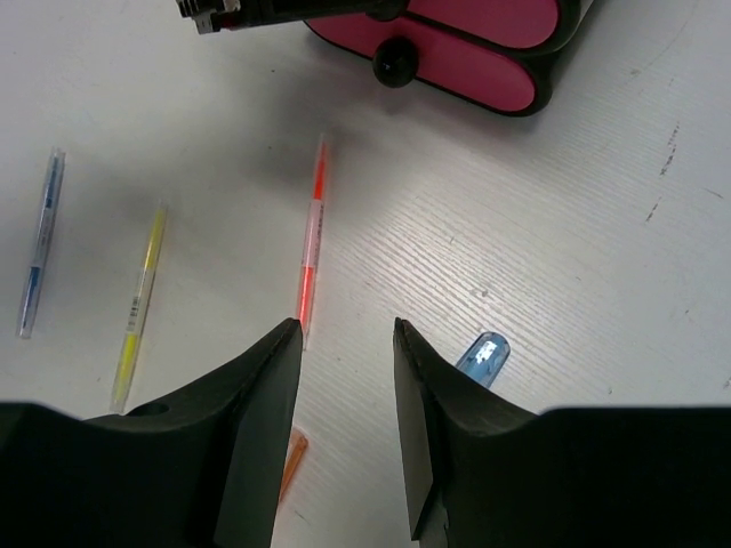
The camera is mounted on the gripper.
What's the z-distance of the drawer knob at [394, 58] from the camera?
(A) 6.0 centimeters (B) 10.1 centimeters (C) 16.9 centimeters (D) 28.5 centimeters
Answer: (D) 28.5 centimeters
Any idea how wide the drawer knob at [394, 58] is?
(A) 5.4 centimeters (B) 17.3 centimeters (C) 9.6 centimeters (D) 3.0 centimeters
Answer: (D) 3.0 centimeters
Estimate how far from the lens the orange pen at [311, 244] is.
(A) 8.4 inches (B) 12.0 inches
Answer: (B) 12.0 inches
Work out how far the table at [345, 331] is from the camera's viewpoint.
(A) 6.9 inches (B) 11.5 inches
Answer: (B) 11.5 inches
